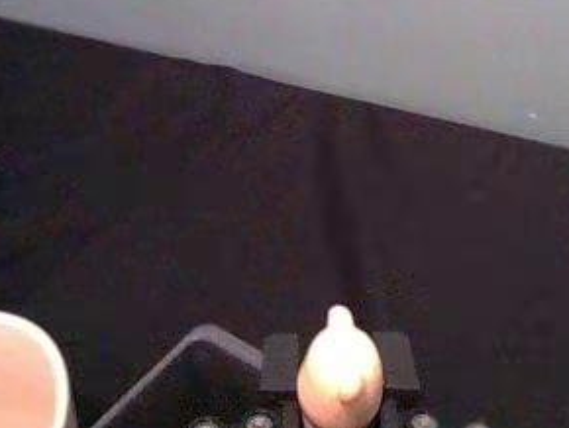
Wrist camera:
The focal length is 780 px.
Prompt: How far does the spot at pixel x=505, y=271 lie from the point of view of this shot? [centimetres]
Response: Around 37.4 centimeters

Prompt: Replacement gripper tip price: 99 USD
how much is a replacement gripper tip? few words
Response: 99 USD

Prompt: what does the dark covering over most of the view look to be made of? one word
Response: Fabric

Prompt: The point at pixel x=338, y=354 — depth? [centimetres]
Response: Around 14.3 centimeters

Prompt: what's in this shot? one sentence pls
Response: A dark surface with a grey area along the top, and at the bottom a pale bulb-shaped piece on a black mount, a bent grey bar and part of a pinkish round object with a white rim.

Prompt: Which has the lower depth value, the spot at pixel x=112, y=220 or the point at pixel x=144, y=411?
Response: The point at pixel x=144, y=411

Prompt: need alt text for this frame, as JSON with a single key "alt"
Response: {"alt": "Wrist camera view of a dark surface, with a pale rounded tip on a black mount at the bottom edge"}

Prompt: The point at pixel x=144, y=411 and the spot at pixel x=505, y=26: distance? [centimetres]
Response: Around 30.8 centimeters

